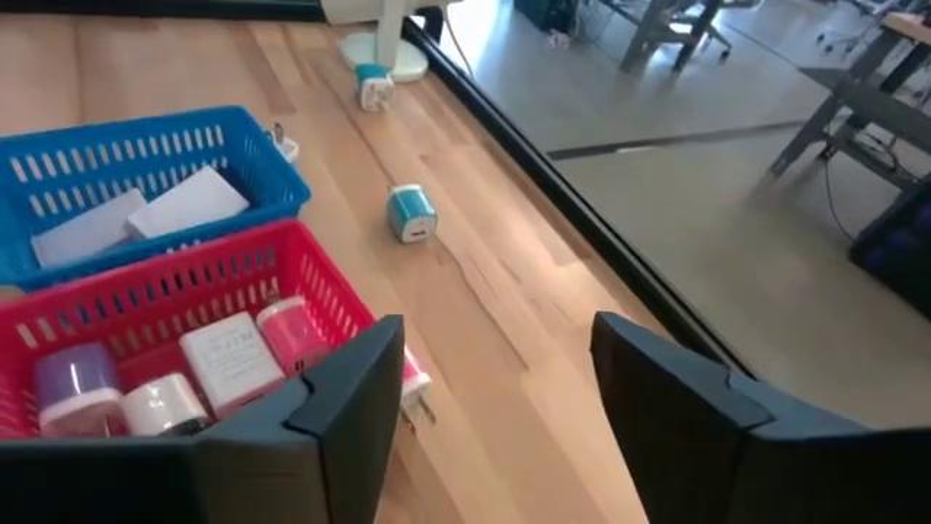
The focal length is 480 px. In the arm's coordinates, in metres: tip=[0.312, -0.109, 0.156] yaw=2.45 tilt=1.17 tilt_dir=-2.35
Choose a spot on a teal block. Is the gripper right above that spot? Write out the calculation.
Teal block: pixel (412, 214)
Spot straight below the gripper: below the picture
Offset right in the picture ≈ -0.022 m
Offset up in the picture ≈ 0.208 m
Picture right, in the arm's axes = (cos(yaw), sin(yaw)) = (cos(2.45), sin(2.45)) = (-0.770, 0.638)
Picture up, in the arm's axes = (-sin(yaw), cos(yaw)) = (-0.638, -0.770)
Move = offset right × picture right + offset up × picture up = -0.022 × (-0.770, 0.638) + 0.208 × (-0.638, -0.770) = (-0.116, -0.174) m
Target = tip + move = (0.312, -0.109) + (-0.116, -0.174) = (0.196, -0.283) m
Distance to move = √((-0.116)² + (-0.174)²) = 0.209 m
Lined up (within 0.02 m)? 0.209 ≥ 0.02, so no
